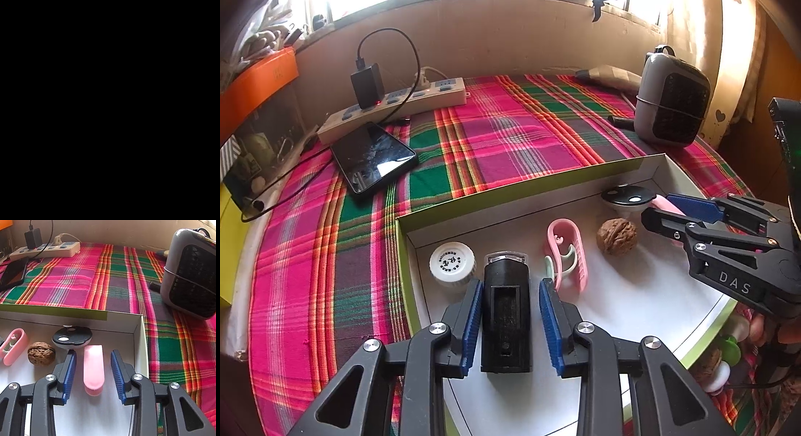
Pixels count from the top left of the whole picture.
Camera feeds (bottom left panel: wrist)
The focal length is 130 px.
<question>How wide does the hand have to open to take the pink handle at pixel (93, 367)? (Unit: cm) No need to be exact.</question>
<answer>Something like 2 cm.</answer>
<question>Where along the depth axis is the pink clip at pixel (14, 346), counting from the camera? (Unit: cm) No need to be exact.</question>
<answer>Approximately 12 cm.</answer>
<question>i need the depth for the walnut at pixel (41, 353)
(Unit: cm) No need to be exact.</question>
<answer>Its depth is about 11 cm.</answer>
